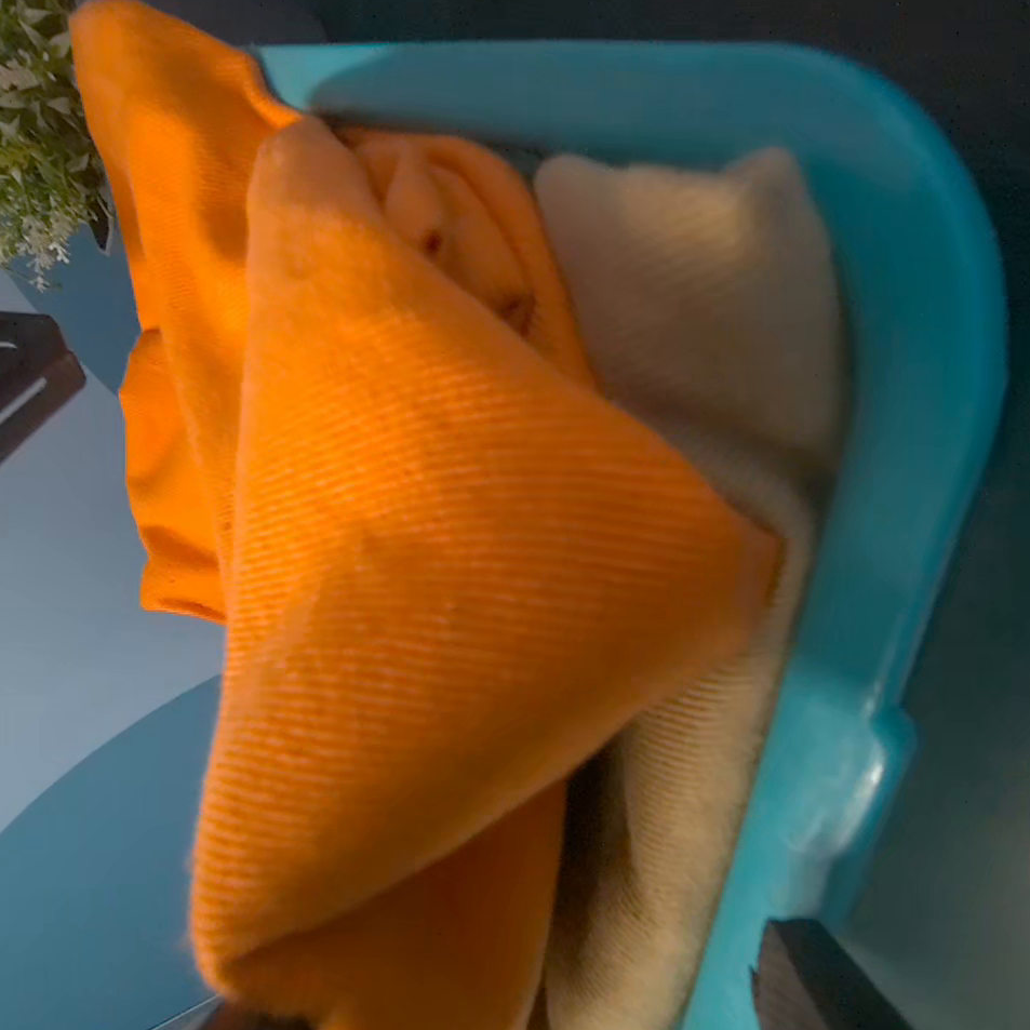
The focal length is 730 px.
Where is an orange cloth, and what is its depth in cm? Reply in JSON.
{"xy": [466, 564], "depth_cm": 8.0}
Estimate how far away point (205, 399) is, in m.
0.19
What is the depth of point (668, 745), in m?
0.11
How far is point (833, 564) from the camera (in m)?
0.09
